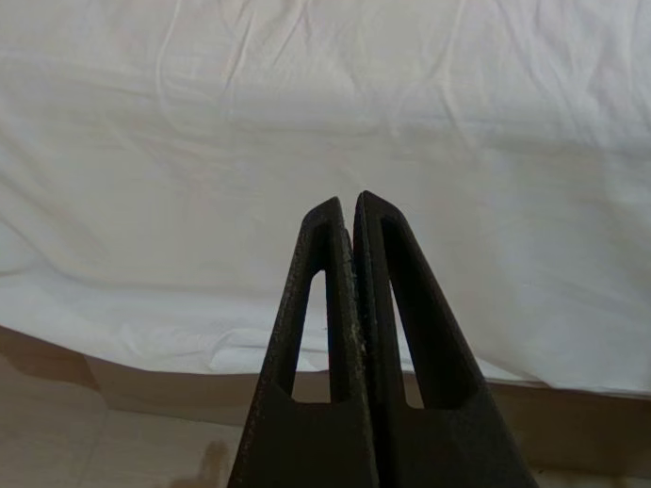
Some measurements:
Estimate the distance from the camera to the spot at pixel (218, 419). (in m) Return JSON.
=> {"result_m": 0.790}
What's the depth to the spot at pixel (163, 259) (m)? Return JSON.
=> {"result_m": 0.492}
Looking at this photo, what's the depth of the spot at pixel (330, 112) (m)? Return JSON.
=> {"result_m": 0.388}
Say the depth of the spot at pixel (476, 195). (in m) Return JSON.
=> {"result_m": 0.407}
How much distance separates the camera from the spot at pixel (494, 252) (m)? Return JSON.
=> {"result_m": 0.433}
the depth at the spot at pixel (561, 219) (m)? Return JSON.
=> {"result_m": 0.412}
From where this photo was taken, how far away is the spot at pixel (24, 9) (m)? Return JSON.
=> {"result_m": 0.420}
